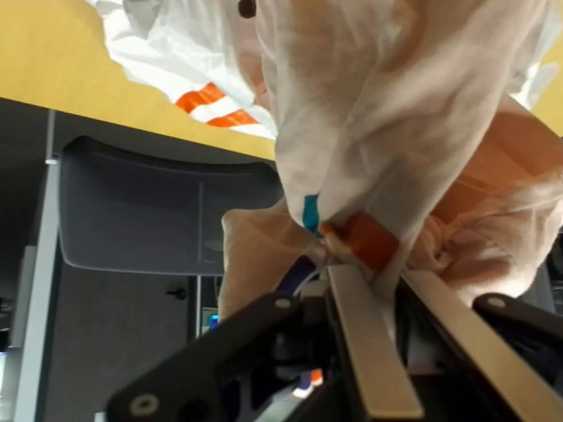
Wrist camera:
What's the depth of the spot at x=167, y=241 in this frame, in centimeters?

101.2 cm

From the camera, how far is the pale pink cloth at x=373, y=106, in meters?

0.128 m

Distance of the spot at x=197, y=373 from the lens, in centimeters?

8.8 cm

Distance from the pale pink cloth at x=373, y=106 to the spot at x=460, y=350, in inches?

2.8 in

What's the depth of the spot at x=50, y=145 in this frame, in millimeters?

857 mm

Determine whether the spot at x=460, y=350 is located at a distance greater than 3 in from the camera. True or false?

true

